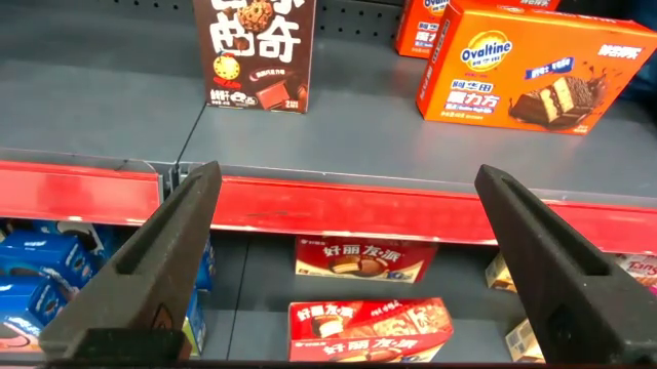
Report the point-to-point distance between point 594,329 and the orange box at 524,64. Around 291 mm
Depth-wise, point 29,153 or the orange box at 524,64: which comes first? Point 29,153
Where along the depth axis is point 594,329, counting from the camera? Around 67 mm
